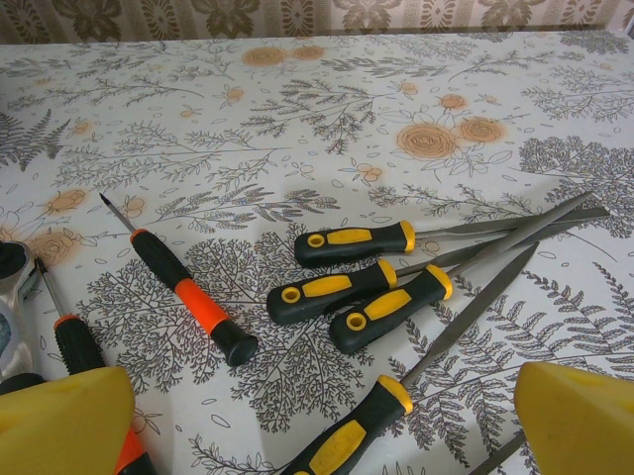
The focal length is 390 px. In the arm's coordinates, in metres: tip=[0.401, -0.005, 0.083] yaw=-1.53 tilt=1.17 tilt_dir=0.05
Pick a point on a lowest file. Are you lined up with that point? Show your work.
Lowest file: at (342, 440)
Going straight down, the gripper lands at: (329, 444)
Offset right in the picture ≈ 0.005 m
Offset up in the picture ≈ 0.001 m
Picture right, in the arm's axes = (cos(yaw), sin(yaw)) = (cos(-1.53), sin(-1.53)) = (0.041, -0.999)
Picture up, in the arm's axes = (-sin(yaw), cos(yaw)) = (0.999, 0.041)
Move = offset right × picture right + offset up × picture up = 0.005 × (0.041, -0.999) + 0.001 × (0.999, 0.041) = (0.001, -0.005) m
Goal = tip + move = (0.401, -0.005) + (0.001, -0.005) = (0.402, -0.010) m
Distance to move = √(0.001² + (-0.005)²) = 0.005 m
Lined up (within 0.02 m)? 0.005 < 0.02, so yes
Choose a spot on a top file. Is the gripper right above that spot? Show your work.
Top file: at (357, 242)
Going straight down, the gripper lands at: (329, 444)
Offset right in the picture ≈ 0.018 m
Offset up in the picture ≈ 0.090 m
Picture right, in the arm's axes = (cos(yaw), sin(yaw)) = (cos(-1.53), sin(-1.53)) = (0.041, -0.999)
Picture up, in the arm's axes = (-sin(yaw), cos(yaw)) = (0.999, 0.041)
Move = offset right × picture right + offset up × picture up = 0.018 × (0.041, -0.999) + 0.090 × (0.999, 0.041) = (0.091, -0.014) m
Goal = tip + move = (0.401, -0.005) + (0.091, -0.014) = (0.492, -0.019) m
Distance to move = √(0.091² + (-0.014)²) = 0.092 m
Lined up (within 0.02 m)? 0.092 ≥ 0.02, so no
